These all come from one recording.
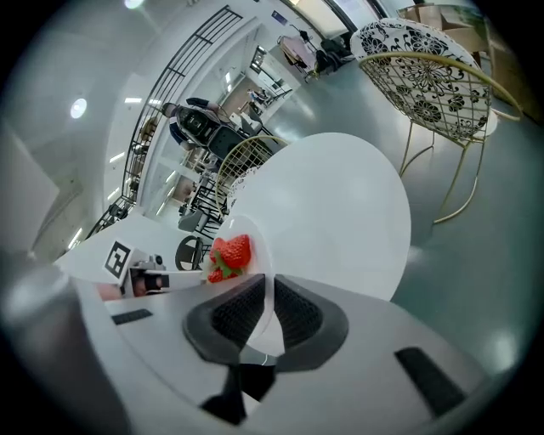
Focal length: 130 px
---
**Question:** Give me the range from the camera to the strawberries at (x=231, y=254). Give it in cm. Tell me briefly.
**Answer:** About 14.0 centimeters.

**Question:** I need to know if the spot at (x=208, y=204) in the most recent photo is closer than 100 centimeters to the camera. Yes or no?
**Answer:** No

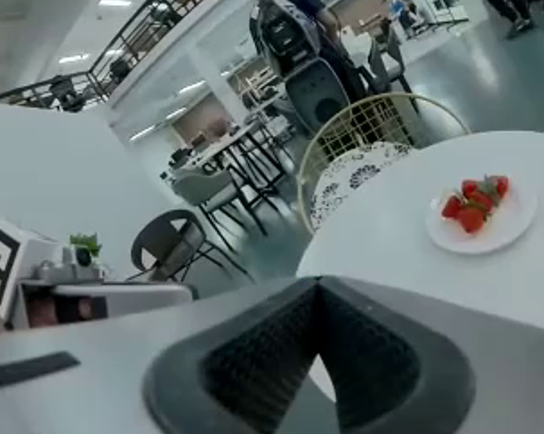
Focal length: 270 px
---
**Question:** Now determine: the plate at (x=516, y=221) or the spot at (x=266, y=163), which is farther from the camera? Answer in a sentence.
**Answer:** The spot at (x=266, y=163) is more distant.

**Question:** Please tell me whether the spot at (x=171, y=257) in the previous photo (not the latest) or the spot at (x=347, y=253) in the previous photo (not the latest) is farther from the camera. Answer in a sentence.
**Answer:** I think the spot at (x=171, y=257) in the previous photo (not the latest).

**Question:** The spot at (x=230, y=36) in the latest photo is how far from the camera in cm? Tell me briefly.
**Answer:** Looks like 431.4 centimeters.

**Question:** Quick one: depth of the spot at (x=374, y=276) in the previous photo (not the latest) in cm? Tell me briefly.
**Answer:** 11.0 centimeters from the camera.

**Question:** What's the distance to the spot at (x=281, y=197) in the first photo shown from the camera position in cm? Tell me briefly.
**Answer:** Roughly 30.0 centimeters.

